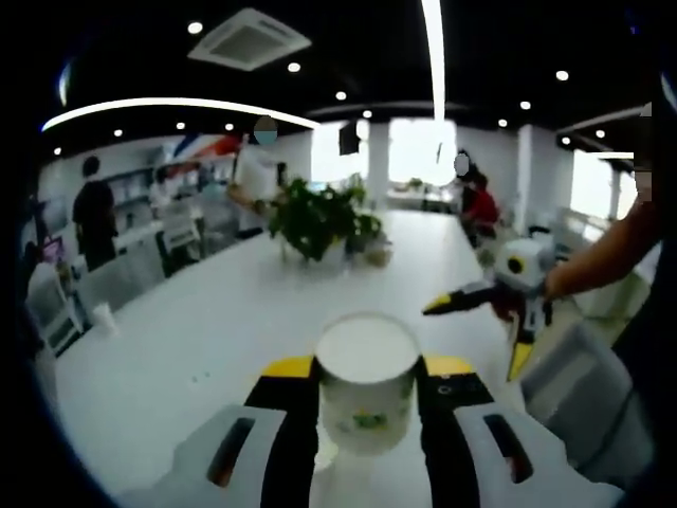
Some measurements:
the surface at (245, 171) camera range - 123.7 cm
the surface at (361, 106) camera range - 396.4 cm
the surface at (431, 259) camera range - 88.6 cm
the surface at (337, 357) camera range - 9.9 cm
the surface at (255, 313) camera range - 53.5 cm
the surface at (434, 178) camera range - 464.7 cm
